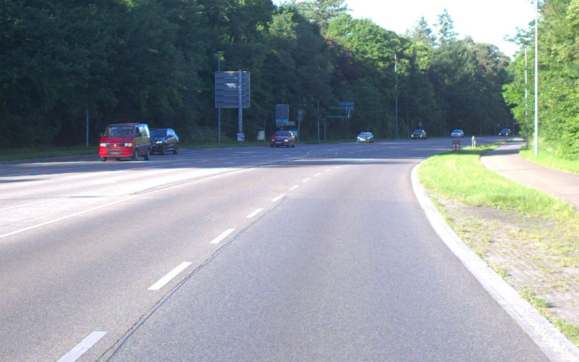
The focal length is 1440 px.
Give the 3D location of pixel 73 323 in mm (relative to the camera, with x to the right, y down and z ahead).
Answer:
(-1763, 1159, 11719)

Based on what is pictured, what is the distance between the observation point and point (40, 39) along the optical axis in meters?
79.2

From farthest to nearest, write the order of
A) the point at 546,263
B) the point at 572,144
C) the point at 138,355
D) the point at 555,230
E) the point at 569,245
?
the point at 572,144 > the point at 555,230 > the point at 569,245 > the point at 546,263 > the point at 138,355

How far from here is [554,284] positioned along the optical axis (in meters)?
15.9

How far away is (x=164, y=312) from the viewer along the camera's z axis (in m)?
12.7

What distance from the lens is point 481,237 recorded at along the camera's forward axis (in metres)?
22.6

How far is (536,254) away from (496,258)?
1307 mm

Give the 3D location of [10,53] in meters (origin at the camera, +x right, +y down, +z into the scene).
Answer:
(-15.11, -6.85, 77.37)

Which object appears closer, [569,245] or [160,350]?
[160,350]

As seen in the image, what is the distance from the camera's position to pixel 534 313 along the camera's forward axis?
520 inches

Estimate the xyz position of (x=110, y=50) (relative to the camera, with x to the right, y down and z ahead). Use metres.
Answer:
(-9.76, -7.05, 78.04)

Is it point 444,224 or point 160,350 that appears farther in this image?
point 444,224

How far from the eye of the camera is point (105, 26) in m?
78.6

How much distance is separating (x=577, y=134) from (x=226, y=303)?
176ft

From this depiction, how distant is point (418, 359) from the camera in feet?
34.5

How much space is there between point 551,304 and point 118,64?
216 ft

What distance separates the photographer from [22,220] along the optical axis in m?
24.6

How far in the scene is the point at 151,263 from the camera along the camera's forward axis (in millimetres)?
17218

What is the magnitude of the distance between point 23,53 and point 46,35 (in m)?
1.59

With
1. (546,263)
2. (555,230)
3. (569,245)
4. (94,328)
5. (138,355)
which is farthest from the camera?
(555,230)

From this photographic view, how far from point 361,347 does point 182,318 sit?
2070mm

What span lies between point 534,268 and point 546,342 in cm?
651

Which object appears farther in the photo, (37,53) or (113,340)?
(37,53)
